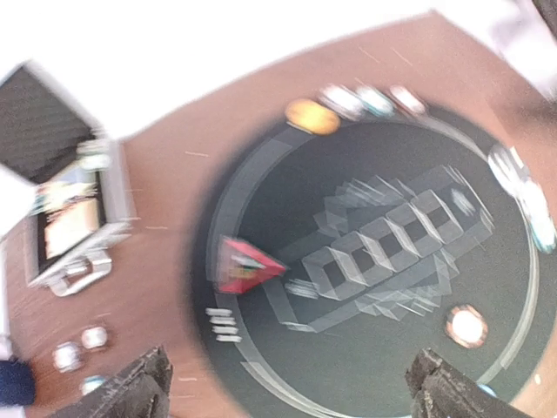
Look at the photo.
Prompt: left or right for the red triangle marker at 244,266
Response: left

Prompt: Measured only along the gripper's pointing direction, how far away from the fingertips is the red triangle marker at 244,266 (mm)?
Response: 216

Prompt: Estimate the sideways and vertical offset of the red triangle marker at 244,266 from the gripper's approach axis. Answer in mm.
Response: left 50 and down 101

